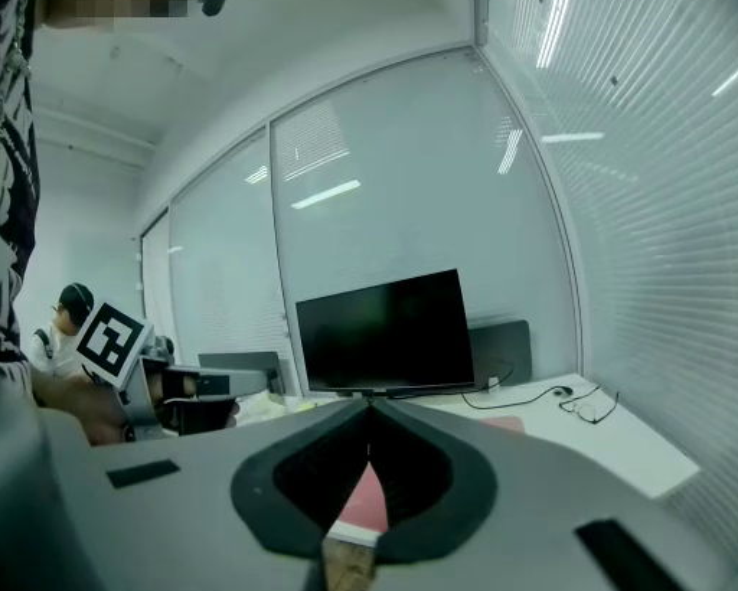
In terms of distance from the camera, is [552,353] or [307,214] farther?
[307,214]

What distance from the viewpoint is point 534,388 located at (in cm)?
61.9

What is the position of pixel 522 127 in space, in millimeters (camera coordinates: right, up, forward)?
(641, 702, 664)

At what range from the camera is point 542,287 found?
2.225 ft

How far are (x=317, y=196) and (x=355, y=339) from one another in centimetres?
69.9

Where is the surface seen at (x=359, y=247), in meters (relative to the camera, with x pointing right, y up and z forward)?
(-0.039, 0.205, 0.912)

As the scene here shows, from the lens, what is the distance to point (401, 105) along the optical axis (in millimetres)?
837

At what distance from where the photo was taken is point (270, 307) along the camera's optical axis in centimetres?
107.5

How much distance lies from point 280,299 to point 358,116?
1.00m

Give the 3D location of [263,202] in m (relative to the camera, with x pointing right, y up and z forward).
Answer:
(-0.590, 0.521, 1.095)

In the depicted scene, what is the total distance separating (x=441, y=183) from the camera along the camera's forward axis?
0.79 metres

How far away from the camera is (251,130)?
1129 mm

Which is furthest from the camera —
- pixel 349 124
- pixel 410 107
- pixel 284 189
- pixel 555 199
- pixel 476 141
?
pixel 284 189

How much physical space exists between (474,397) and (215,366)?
147.6cm

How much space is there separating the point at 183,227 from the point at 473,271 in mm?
2052

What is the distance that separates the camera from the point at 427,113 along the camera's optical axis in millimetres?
800

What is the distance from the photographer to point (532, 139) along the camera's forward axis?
25.38 inches

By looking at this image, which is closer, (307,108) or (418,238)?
(418,238)

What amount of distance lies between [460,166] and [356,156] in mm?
465

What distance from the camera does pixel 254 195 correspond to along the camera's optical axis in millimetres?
1119

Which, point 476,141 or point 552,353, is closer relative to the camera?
point 552,353

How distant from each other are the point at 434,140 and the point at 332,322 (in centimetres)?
86.1

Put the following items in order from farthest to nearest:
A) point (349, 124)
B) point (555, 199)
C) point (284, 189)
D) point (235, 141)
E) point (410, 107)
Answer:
point (235, 141), point (284, 189), point (349, 124), point (410, 107), point (555, 199)
